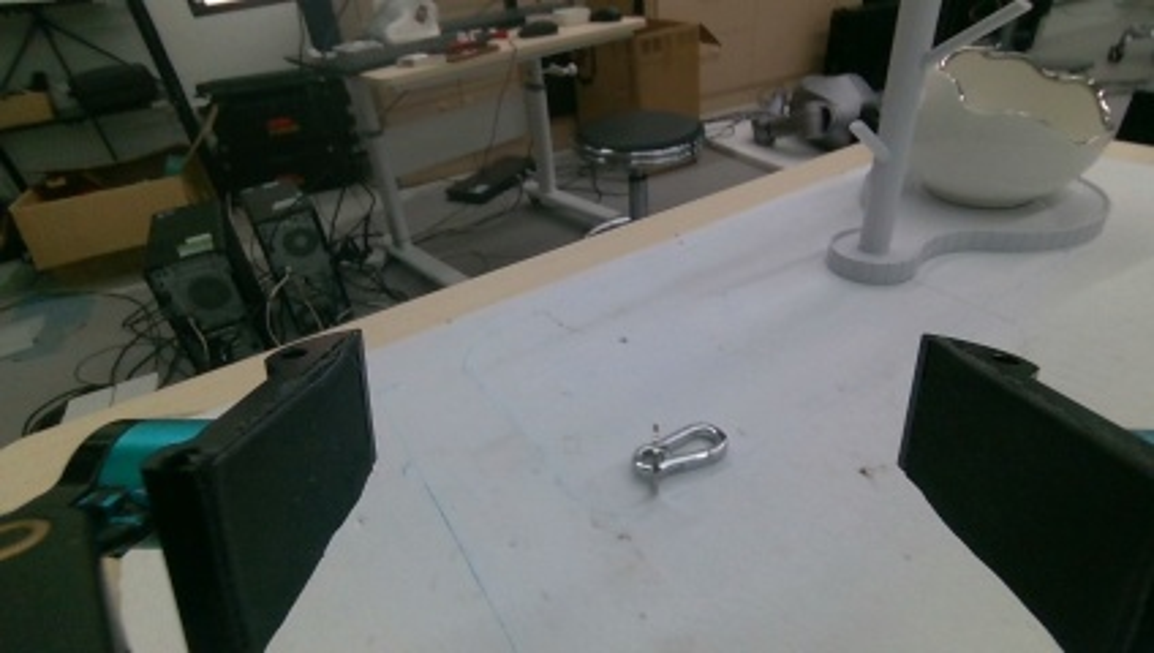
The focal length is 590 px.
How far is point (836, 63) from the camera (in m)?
3.188
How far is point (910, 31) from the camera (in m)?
0.335
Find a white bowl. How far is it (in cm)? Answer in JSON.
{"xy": [1016, 131], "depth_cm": 39.3}
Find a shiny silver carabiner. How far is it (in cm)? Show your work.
Position in the image: (654, 461)
Edge pixels: (636, 472), (723, 433)
Size in pixels = √((723 - 636)² + (472 - 433)²) = 95 px
True size ≈ 4.8 cm
Depth = focal length × true size / size in pixels = 590 × 4.8 / 95 = 29.8 cm
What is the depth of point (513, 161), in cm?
218.4
